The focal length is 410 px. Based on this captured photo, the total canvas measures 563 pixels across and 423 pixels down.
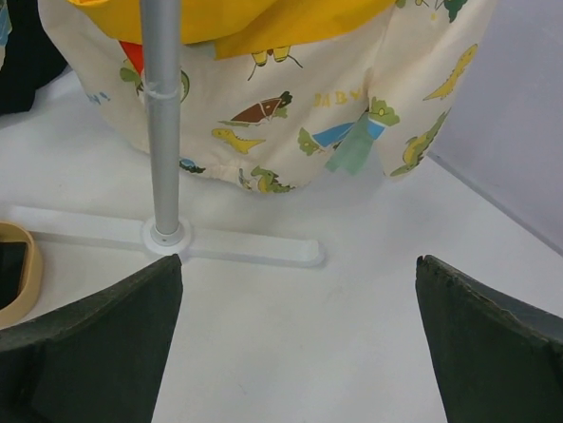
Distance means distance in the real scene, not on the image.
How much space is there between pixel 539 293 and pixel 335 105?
437 millimetres

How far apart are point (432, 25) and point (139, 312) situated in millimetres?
289

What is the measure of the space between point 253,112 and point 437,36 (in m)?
0.180

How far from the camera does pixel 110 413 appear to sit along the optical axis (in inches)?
3.75

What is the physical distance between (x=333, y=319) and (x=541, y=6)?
447 mm

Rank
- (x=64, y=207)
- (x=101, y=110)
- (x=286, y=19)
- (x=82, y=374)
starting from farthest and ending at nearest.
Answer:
1. (x=64, y=207)
2. (x=101, y=110)
3. (x=286, y=19)
4. (x=82, y=374)

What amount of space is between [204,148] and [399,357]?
33.3cm

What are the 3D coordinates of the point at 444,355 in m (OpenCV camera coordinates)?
(0.048, 0.042, 0.117)

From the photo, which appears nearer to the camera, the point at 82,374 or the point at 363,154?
the point at 82,374

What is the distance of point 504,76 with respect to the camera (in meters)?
0.545

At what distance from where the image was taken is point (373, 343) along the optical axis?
0.481 metres

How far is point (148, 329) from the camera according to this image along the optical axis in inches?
4.62

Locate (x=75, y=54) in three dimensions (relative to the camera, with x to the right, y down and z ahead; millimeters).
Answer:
(-196, -150, 402)

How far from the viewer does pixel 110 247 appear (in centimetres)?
47.2

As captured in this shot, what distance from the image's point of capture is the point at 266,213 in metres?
0.543

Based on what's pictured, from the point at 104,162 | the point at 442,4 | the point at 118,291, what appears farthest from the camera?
the point at 104,162

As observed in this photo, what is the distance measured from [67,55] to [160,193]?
16.4 centimetres

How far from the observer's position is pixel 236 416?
41.2 centimetres

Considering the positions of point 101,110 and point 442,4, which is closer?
point 442,4

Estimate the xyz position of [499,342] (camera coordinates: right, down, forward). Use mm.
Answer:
(46, 28, 83)

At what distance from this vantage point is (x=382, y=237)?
0.563m

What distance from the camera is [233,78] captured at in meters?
0.376

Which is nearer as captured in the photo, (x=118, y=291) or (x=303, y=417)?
(x=118, y=291)
